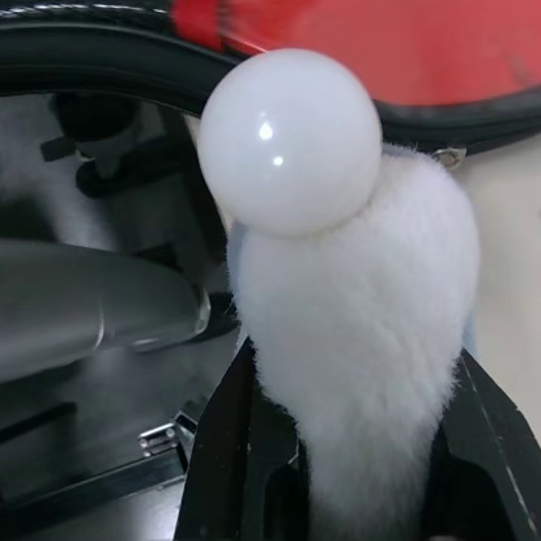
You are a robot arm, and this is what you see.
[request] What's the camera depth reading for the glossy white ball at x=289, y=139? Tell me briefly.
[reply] I'd estimate 0.058 metres.
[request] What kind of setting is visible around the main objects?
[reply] It looks like a cluttered mechanical area with black tubing and metal parts over a grey surface.
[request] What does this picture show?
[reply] A shiny white ball rests against a fluffy white object between dark gripper jaws, with a red surface, black tubing and grey metal parts behind.
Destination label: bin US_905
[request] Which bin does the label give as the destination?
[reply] Bin US_905
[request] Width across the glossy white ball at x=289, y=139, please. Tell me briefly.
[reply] I'd put it at 0.022 metres.
